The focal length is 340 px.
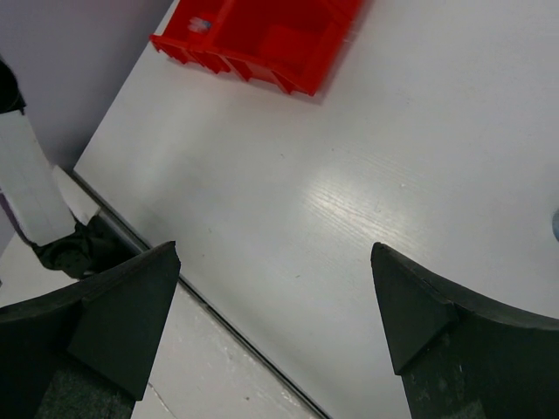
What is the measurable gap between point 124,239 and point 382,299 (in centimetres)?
56.4

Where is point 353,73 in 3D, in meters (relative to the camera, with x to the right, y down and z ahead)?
(0.095, -0.191, 0.489)

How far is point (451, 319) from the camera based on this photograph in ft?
0.251

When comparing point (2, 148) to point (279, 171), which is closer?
point (2, 148)

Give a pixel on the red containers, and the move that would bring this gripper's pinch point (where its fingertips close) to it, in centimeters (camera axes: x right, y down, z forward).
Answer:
[262, 34], offset (-3.6, -31.0, 42.5)

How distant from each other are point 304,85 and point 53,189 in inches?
13.91

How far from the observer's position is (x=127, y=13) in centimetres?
69.5

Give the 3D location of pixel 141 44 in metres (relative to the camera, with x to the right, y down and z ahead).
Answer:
(-0.319, -0.356, 0.742)

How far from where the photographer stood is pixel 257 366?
0.443m

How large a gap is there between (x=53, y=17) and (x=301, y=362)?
2.357 ft

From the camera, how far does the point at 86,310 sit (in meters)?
0.082

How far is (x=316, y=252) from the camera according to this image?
451 mm

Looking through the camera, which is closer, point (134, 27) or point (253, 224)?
point (253, 224)

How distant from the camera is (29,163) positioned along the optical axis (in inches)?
15.20

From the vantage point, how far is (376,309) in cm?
40.3

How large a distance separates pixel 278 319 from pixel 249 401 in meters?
0.109

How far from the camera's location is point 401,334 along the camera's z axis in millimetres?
110

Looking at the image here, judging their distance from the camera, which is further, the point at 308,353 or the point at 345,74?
the point at 345,74
